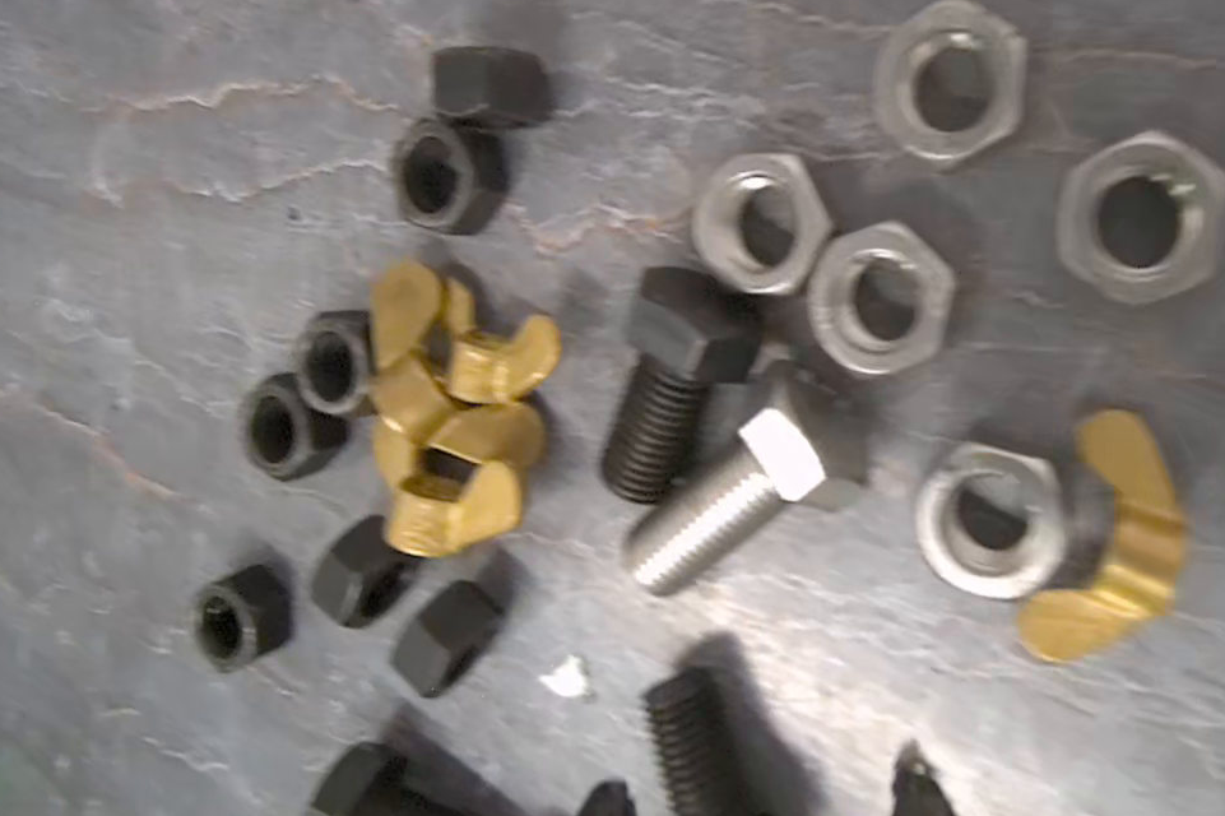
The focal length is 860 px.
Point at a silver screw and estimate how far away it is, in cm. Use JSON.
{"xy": [798, 458], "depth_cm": 14.5}
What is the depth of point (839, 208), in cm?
16.1
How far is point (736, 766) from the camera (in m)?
0.170
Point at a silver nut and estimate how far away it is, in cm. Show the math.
Position in the image: (1189, 182)
Edges: (1061, 197), (1224, 238)
Size in the image = √((1224 − 1061)² + (238 − 197)²) = 168 px
True size ≈ 2.6 cm
Distance = focal length × true size / size in the image = 860 × 2.6 / 168 = 13.3 cm
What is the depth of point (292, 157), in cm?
20.4
